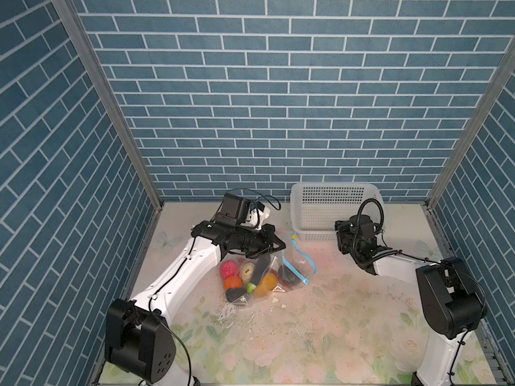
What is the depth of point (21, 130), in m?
0.617
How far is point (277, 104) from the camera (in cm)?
93.6
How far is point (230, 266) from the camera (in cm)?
95.8
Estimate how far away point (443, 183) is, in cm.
118.3
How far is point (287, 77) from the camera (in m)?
0.868
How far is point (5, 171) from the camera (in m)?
0.577
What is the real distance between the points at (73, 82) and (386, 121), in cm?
94.1
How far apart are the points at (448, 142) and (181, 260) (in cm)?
102.2
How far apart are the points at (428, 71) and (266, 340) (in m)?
0.941
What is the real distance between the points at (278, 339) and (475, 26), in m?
1.035
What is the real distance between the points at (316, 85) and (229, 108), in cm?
29.4
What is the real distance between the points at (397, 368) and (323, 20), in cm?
97.5
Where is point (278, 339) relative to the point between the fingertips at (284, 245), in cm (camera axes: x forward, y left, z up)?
6.3, 1.9, -28.7
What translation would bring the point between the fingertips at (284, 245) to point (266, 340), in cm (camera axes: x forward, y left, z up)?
5.7, 5.5, -29.0
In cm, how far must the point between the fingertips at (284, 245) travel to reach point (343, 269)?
32.1
